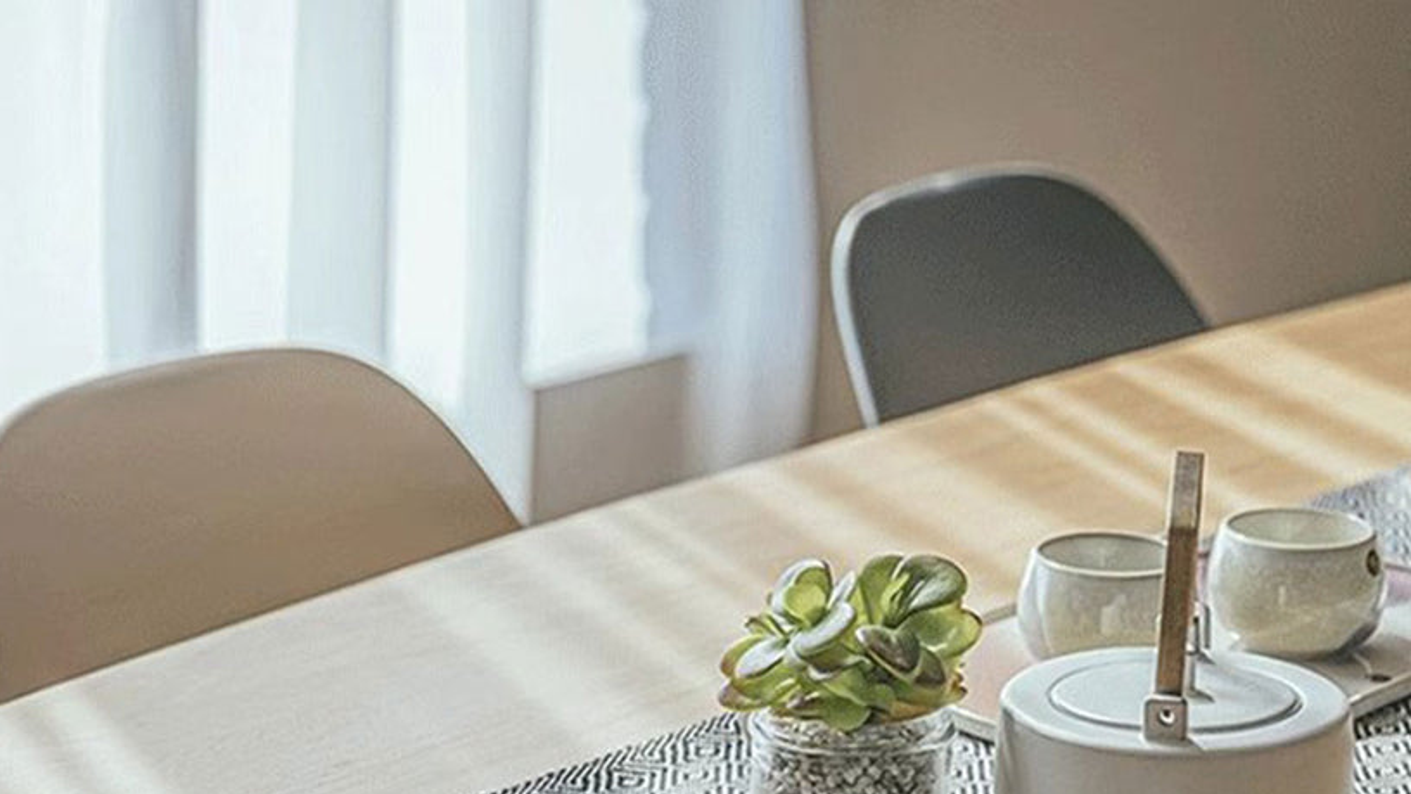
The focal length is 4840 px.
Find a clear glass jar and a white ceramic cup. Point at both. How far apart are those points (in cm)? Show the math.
Clear glass jar: at (851, 793), depth ≈ 218.3 cm
White ceramic cup: at (1296, 582), depth ≈ 240.0 cm
Offset across the image ≈ 26.2 cm
Depth offset = 240.0 - 218.3 = 21.7 cm
Total distance = √(offset across the image² + depth offset²) = √(26.2² + 21.7²) = 34.0 cm
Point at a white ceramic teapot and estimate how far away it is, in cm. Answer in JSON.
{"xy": [1174, 768], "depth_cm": 212.3}
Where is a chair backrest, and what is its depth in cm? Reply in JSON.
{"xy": [201, 507], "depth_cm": 290.2}
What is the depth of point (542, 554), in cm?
273.1
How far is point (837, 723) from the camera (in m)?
2.168
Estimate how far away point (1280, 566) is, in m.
2.395
